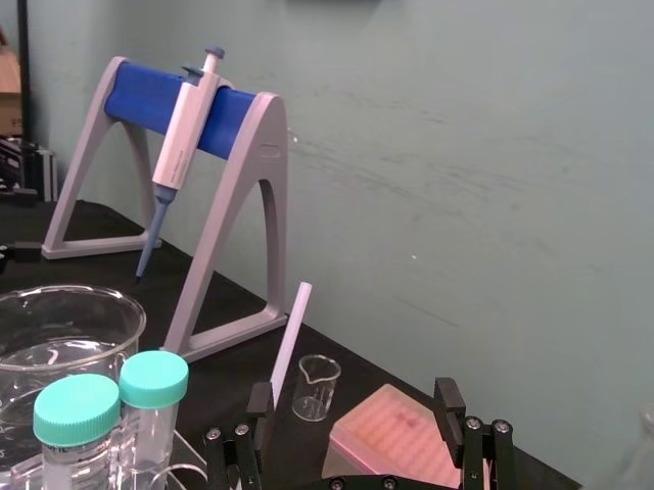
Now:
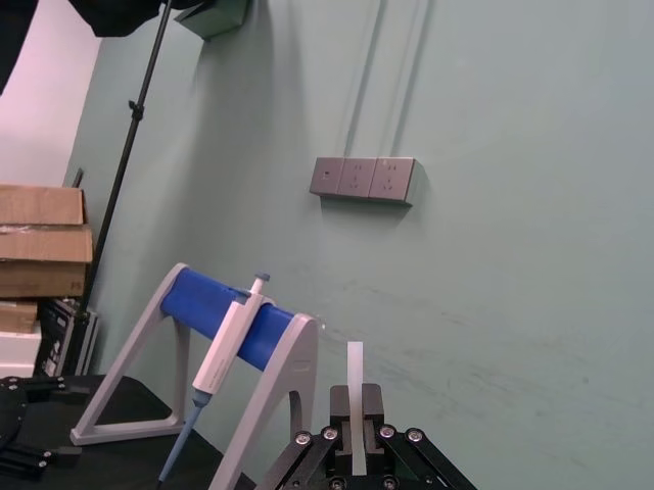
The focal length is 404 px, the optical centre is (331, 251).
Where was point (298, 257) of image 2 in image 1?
[263, 63]
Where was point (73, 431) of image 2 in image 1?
[43, 247]
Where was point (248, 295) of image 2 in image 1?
[201, 74]
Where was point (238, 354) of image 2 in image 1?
[199, 146]
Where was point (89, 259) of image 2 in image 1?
[20, 88]
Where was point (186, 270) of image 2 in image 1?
[126, 63]
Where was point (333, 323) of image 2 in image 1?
[306, 134]
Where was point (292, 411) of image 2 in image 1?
[265, 204]
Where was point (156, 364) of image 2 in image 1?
[127, 199]
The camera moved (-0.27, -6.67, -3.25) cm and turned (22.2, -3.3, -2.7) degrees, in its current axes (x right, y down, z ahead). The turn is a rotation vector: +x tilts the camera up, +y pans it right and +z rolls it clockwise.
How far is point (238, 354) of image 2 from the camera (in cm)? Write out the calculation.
Same point in image 1: (199, 146)
Lens distortion: small
Without the rotation = (199, 146) rotated by (-22.2, 3.3, 2.7) degrees = (229, 300)
Shift in y = 300 - 354 = -54 px
Pixels from centre = 300 - 251 = 49 px
Depth = (focal length × move down - pixels from centre × move ahead) / shift = (404 × (-6.67) - 49 × (-3.25)) / (-54) = (-2694.68 - (-159.25)) / (-54) = -2535.43 / (-54) = 47.0 cm
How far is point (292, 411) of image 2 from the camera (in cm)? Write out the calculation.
Same point in image 1: (265, 204)
Lens distortion: small
Without the rotation = (265, 204) rotated by (-22.2, 3.3, 2.7) degrees = (286, 361)
Shift in y = 361 - 411 = -50 px
Pixels from centre = 361 - 251 = 110 px
Depth = (focal length × move down - pixels from centre × move ahead) / shift = (404 × (-6.67) - 110 × (-3.25)) / (-50) = (-2694.68 - (-357.5)) / (-50) = -2337.18 / (-50) = 46.7 cm
